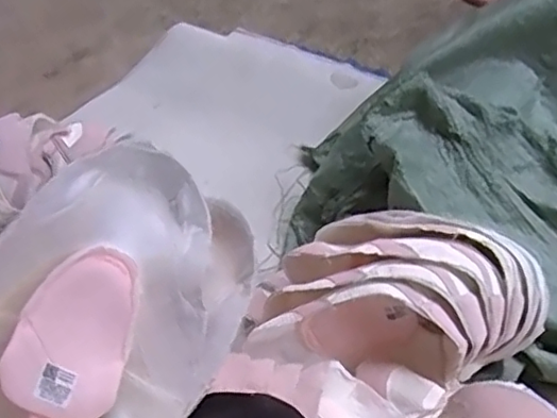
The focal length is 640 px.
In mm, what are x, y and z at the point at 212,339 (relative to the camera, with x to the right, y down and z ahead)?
(-46, 89, 425)

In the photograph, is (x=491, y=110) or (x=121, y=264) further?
(x=491, y=110)

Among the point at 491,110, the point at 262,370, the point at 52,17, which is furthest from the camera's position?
the point at 52,17

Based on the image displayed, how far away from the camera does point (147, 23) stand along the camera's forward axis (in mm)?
1391

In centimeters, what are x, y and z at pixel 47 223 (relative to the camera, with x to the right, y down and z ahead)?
(-15.1, 1.0, 40.9)

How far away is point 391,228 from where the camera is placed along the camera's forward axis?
69.2 cm

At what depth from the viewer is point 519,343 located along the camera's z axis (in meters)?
0.720

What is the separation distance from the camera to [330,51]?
52.21 inches

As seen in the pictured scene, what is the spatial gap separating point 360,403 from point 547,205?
377mm

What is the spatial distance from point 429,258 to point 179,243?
294mm

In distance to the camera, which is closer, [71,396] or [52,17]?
[71,396]

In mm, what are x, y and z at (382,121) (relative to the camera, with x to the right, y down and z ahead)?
(136, -113, 893)

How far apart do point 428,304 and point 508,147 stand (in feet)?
1.149

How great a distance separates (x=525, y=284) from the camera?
68.9 centimetres

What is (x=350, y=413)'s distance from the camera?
0.680 metres

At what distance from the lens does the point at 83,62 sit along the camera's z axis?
1353 mm

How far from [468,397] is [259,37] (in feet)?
3.555

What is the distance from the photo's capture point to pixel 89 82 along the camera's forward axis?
136.3 cm

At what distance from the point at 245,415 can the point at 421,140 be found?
23.05 inches

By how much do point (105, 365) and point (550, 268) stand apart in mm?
644

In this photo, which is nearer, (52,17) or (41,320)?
(41,320)

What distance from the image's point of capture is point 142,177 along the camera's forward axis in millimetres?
443

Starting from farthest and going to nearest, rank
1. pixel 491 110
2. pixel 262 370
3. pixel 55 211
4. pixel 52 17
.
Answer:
pixel 52 17 → pixel 491 110 → pixel 262 370 → pixel 55 211
